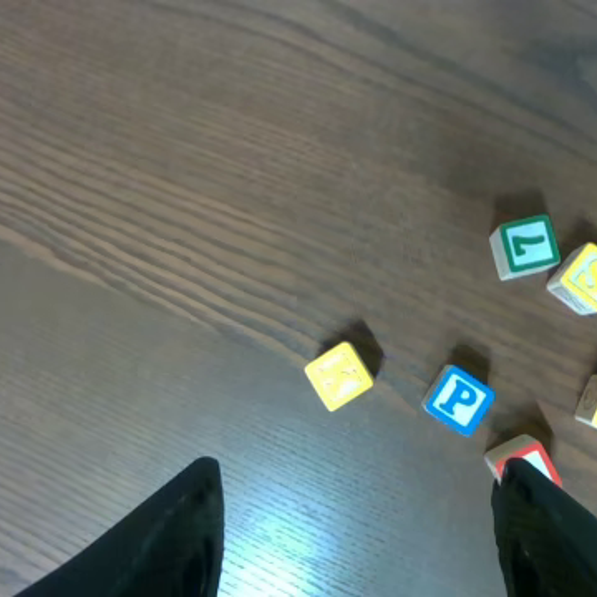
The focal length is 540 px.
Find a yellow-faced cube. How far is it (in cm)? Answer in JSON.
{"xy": [340, 378], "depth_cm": 31.1}
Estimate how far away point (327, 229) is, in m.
0.352
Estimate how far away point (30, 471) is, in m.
0.347
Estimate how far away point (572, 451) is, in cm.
32.8
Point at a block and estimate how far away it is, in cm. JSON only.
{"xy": [591, 276], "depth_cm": 30.9}
